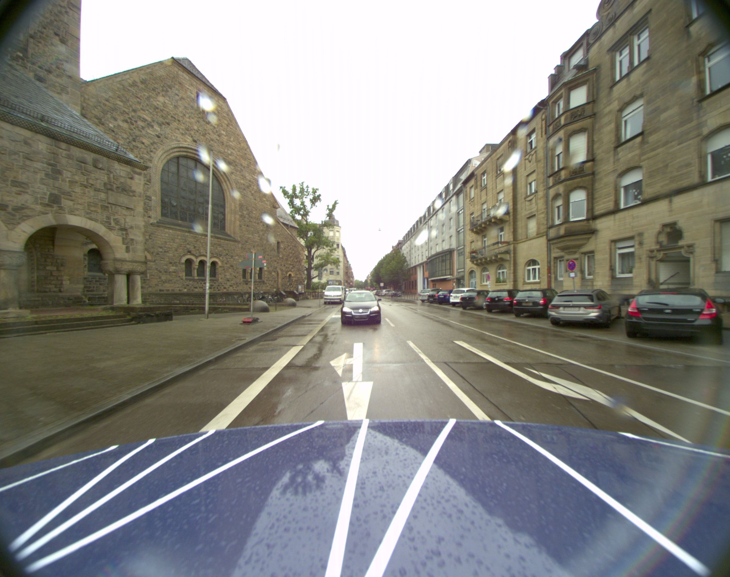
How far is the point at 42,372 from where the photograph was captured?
15.8 feet

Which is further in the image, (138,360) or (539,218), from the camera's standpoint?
(539,218)

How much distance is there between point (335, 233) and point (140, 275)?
197 ft

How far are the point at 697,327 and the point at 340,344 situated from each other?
9.39 m

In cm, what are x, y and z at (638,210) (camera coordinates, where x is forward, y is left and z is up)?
(1312, -1395, 415)

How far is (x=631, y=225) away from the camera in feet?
44.2

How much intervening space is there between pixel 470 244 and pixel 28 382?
35.4 meters

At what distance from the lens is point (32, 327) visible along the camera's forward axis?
7627 millimetres

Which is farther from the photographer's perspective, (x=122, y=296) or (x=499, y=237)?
(x=499, y=237)

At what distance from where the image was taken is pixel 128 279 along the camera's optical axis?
426 inches

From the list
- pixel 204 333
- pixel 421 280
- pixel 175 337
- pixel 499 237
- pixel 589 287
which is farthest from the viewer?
pixel 421 280

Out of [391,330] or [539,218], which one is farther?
[539,218]

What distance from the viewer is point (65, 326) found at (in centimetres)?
823

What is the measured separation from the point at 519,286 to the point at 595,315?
49.1 feet

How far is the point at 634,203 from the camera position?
44.9ft

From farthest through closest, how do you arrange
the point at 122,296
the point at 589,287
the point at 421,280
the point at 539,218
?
the point at 421,280, the point at 539,218, the point at 589,287, the point at 122,296

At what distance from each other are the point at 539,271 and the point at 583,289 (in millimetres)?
4722

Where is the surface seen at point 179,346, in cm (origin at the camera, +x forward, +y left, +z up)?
(701, 510, -152)

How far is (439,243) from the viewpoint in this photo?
4628 cm

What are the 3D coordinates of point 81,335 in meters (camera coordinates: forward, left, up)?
(8.07, 8.96, -1.40)

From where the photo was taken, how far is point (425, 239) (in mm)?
56237

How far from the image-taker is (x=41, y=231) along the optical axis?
853 centimetres

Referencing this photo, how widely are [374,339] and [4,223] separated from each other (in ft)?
39.1
